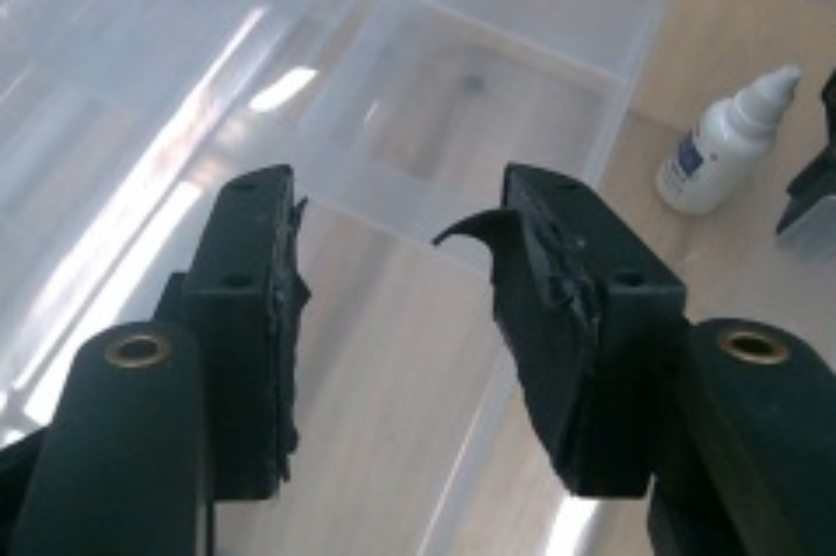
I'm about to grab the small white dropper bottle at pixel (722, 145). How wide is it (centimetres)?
~2.8 cm
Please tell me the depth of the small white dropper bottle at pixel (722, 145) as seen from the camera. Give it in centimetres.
~31.1 cm
